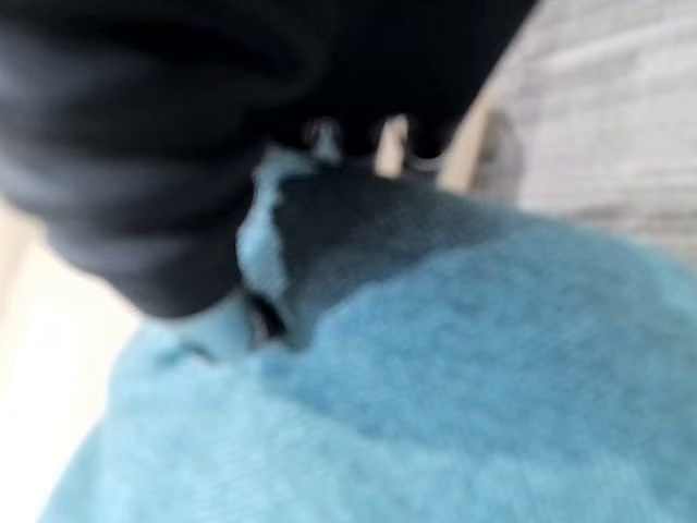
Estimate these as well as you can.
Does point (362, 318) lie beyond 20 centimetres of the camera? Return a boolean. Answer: False
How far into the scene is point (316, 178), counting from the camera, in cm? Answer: 13.4 centimetres.
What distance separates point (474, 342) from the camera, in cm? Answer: 10.9 centimetres.
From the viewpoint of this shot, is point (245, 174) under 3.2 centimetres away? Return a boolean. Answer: False
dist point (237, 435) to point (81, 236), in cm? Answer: 8.0 centimetres.
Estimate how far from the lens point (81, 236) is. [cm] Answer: 6.4 centimetres.
